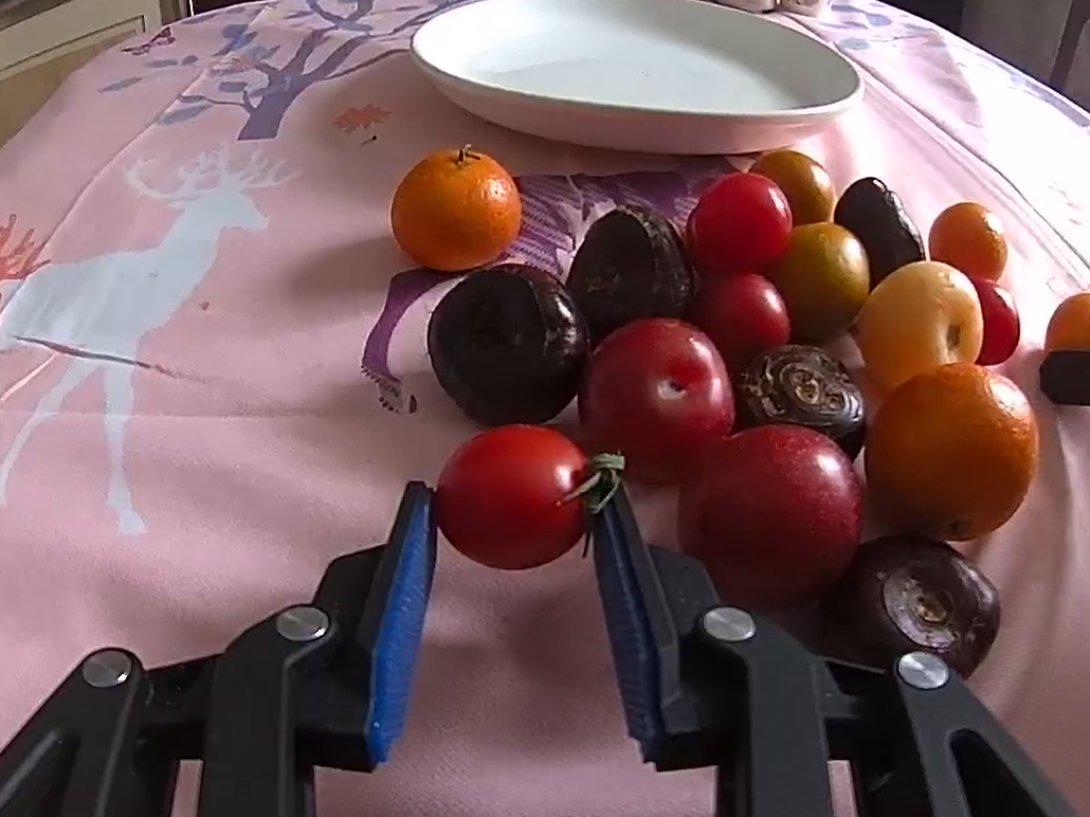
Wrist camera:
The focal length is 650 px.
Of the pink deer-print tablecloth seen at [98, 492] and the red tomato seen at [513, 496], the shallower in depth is the red tomato.
